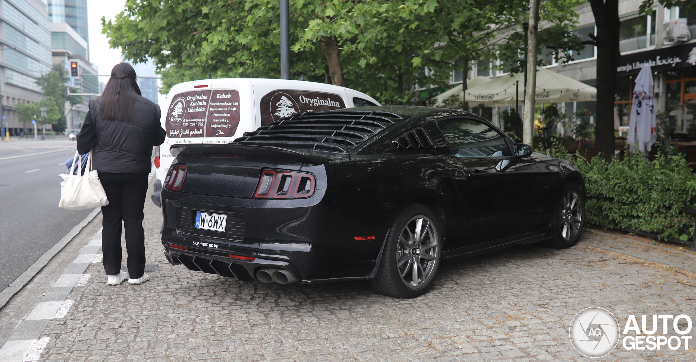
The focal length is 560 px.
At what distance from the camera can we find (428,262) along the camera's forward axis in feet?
14.9

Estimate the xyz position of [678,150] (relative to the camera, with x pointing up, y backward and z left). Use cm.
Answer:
(69, -1291, -756)

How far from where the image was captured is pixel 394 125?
4.58m

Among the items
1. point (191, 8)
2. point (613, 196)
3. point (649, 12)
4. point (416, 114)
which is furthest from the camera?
point (191, 8)

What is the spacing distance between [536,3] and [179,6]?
8.57m

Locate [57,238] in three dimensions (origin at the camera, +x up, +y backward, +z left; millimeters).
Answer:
(-766, -7551, 3884)

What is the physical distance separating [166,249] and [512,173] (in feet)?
10.4

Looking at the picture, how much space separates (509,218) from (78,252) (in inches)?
189

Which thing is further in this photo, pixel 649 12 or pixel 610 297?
pixel 649 12

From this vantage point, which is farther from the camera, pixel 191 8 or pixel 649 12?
pixel 191 8

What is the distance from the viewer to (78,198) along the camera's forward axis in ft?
15.1

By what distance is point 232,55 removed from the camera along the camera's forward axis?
14.7 m

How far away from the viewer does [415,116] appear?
479 centimetres

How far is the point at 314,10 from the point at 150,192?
17.8ft

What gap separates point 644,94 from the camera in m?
11.8

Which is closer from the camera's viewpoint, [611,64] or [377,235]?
[377,235]

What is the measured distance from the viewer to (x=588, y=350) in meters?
3.38

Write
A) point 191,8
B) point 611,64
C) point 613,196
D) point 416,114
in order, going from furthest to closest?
point 191,8, point 611,64, point 613,196, point 416,114

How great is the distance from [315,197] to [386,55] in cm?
1036

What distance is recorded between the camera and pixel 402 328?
3.73 meters

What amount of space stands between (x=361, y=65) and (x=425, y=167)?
7.35 meters

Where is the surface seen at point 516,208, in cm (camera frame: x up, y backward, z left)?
(-26, -535, -160)

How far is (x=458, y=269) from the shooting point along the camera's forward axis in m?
5.37
